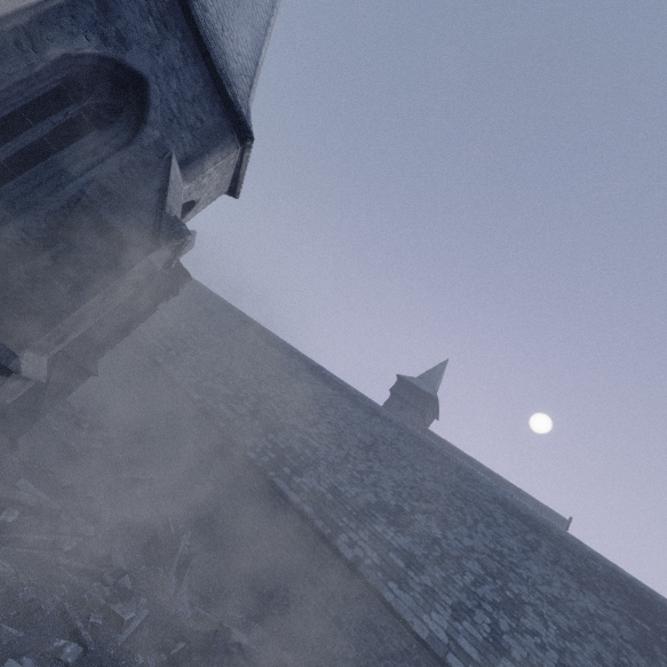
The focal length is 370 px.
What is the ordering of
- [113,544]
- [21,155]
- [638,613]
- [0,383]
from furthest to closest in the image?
[638,613]
[113,544]
[21,155]
[0,383]

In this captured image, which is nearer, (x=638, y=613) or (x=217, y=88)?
(x=217, y=88)

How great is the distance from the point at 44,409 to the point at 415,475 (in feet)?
43.1

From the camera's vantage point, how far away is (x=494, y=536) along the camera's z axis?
13.4 meters

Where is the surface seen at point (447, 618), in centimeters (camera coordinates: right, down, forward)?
(316, 785, 987)

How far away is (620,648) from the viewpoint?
1053 centimetres

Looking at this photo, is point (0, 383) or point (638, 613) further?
point (638, 613)

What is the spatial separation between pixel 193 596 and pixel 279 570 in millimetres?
3077

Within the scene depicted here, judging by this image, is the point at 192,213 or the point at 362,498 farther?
the point at 362,498

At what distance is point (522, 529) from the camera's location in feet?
47.0

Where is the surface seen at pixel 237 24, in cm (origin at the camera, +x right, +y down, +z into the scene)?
(-175, -564, 683)

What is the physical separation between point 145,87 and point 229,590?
10987 millimetres

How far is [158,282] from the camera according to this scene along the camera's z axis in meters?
8.85

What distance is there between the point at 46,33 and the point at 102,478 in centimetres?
971

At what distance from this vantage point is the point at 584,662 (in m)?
9.78

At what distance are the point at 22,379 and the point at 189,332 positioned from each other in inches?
678

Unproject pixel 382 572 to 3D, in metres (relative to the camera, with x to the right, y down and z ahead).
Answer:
(1.46, 7.05, 10.62)

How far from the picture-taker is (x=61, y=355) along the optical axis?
26.0 feet

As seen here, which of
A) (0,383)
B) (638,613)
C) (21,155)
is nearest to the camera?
(0,383)

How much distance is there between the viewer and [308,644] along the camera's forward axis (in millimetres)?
9881

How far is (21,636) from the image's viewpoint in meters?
4.54

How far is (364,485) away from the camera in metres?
13.9

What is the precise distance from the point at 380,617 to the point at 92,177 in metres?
12.0
